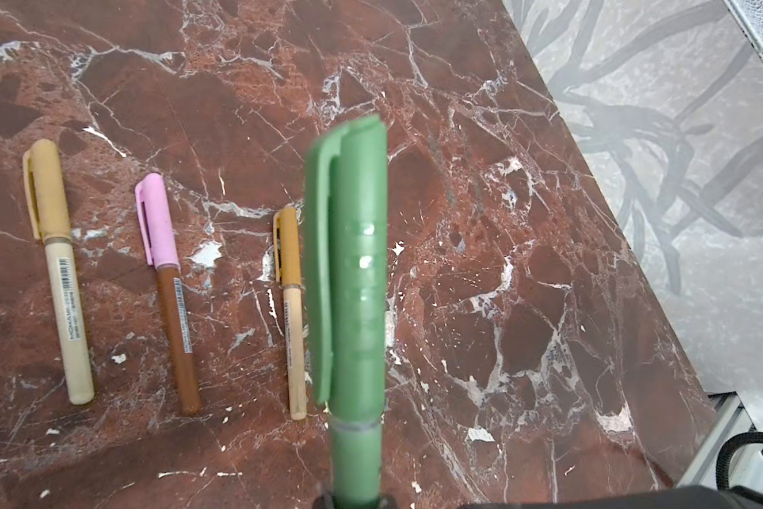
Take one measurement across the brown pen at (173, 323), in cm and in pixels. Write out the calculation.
Real size ≈ 13.8 cm
Edges: (147, 176), (190, 413)
Size in pixels = √((190 − 147)² + (413 − 176)²) = 241 px
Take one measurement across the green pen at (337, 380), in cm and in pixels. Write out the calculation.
Real size ≈ 1.5 cm
Edges: (312, 380), (384, 380)
Size in pixels = 384 − 312 = 72 px
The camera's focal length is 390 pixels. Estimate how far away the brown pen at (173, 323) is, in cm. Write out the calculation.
Depth = focal length × real size ÷ size in pixels = 390 × 13.8 ÷ 241 = 22.3 cm
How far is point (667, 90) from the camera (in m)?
0.540
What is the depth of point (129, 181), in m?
0.246
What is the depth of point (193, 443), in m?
0.216
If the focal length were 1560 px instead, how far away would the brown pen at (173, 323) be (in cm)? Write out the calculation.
Depth = focal length × real size ÷ size in pixels = 1560 × 13.8 ÷ 241 = 89.3 cm
